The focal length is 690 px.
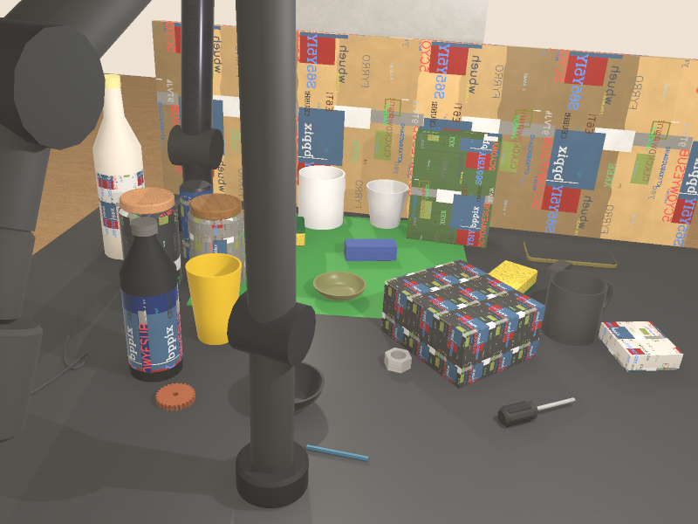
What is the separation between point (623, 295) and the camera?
1.143m

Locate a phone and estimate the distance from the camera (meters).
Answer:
(570,254), 1.262 meters

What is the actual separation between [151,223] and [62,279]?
378mm

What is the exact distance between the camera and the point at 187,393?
0.837 metres

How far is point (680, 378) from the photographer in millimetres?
931

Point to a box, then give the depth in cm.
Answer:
[453, 186], 125.0 cm

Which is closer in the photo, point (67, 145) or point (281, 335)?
point (67, 145)

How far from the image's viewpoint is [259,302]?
1.969 feet

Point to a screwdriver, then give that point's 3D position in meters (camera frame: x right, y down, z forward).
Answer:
[523,411], at (0.208, 0.178, 0.817)

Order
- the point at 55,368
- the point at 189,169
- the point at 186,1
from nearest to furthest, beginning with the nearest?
the point at 55,368 → the point at 186,1 → the point at 189,169

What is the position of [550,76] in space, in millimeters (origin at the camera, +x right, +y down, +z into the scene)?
(431, -396, 1466)

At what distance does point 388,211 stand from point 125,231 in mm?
513

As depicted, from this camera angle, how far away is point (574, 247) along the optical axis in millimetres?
1292

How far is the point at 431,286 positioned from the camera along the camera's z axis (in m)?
0.961

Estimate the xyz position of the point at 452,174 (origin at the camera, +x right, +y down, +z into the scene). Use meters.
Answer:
(0.187, -0.158, 1.241)

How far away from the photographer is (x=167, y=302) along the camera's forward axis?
0.831 metres

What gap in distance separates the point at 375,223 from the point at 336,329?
0.398 m

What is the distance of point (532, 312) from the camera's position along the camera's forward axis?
914mm

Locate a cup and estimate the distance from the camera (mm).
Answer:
[386,203], 1318 mm

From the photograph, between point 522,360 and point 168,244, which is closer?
point 522,360

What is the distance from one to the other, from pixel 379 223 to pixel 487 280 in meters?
0.401
